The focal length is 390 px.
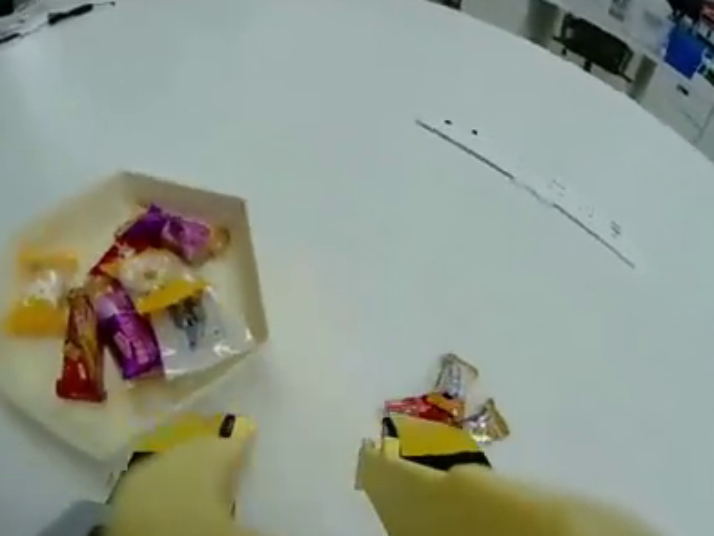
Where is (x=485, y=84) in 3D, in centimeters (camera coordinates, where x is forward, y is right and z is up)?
(51.6, 20.2, 27.3)

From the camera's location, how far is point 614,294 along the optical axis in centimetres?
29.9

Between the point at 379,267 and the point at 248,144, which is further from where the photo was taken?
the point at 248,144

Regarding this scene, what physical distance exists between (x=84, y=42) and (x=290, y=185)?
25.06 inches

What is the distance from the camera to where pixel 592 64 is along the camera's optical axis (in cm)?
224.6

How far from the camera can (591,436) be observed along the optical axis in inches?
8.59

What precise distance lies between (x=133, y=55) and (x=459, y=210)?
0.553 meters

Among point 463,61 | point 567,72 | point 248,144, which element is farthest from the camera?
point 567,72

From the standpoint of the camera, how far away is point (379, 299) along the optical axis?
265mm

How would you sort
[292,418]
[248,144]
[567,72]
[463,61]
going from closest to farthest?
[292,418]
[248,144]
[463,61]
[567,72]

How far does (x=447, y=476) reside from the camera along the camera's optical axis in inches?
2.96

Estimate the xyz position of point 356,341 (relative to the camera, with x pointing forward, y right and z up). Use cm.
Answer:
(24.4, 0.0, -4.7)

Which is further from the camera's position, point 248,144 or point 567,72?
point 567,72

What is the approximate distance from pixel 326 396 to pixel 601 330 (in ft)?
0.755

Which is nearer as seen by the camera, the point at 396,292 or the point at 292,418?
the point at 292,418

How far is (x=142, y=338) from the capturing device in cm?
19.4

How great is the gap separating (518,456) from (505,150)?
12.88 inches

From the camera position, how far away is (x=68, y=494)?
0.489 ft

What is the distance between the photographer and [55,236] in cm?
23.1

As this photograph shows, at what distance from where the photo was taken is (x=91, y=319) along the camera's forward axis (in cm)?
19.9

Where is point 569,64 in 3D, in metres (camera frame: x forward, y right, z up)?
(0.690, 0.498, 0.445)

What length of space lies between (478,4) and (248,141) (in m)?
2.101

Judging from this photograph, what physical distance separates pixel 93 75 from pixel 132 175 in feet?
1.173
